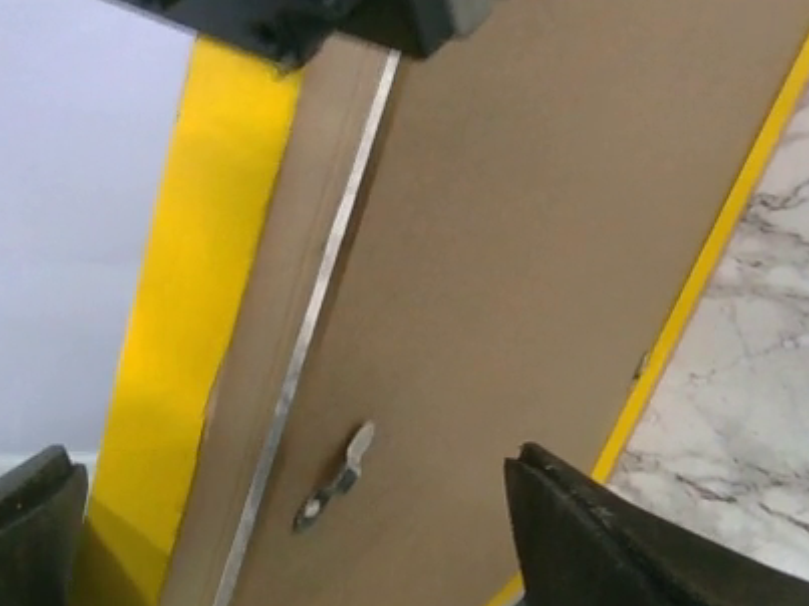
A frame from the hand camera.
The yellow bar at (237, 105) vs the metal clip at (362, 436), closer to tool tip?

metal clip

